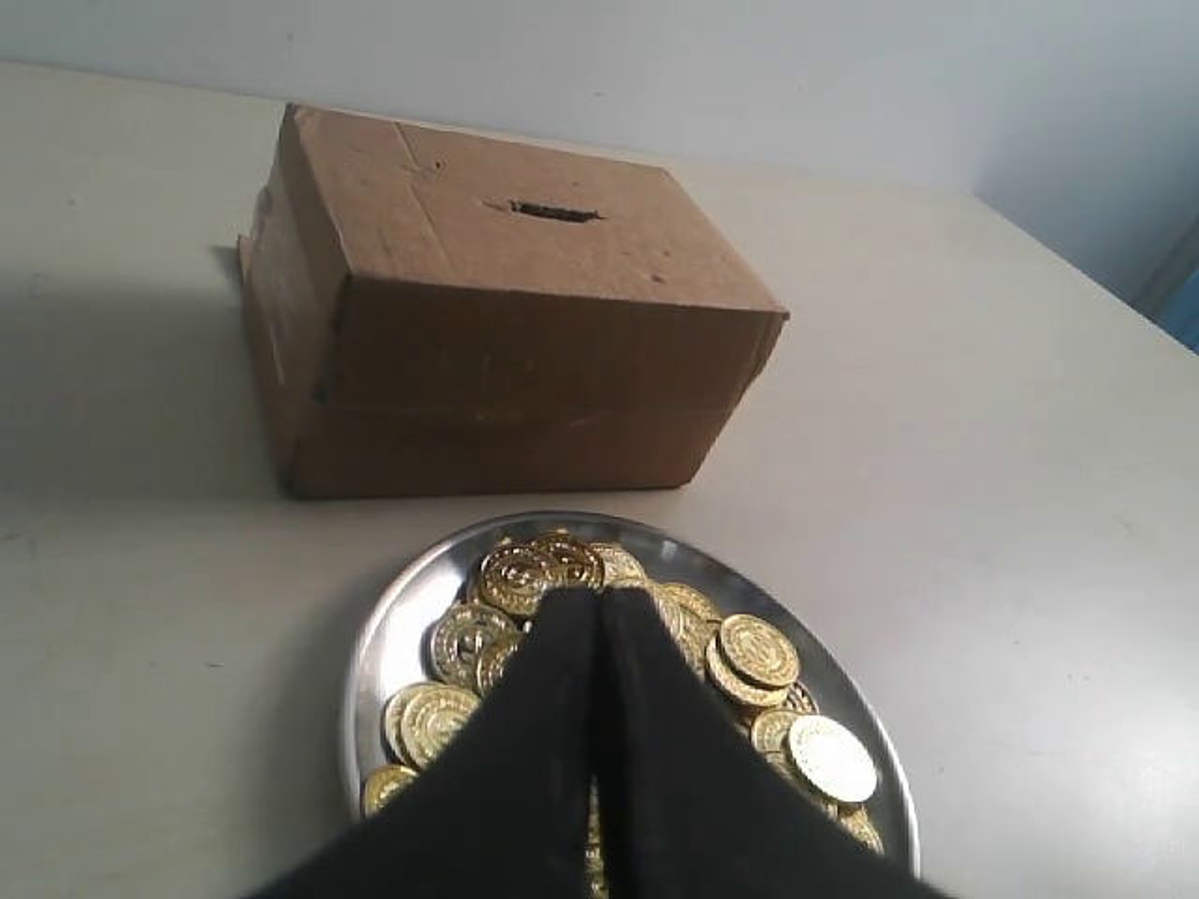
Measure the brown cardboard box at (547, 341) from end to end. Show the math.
Real size ≈ 23.1 cm
Endpoints: (245, 291), (755, 376)
Size in the image = √((755 - 245)² + (376 - 291)²) = 517 px
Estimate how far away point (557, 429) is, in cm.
38.9
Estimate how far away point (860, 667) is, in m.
0.401
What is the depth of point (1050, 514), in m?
0.563
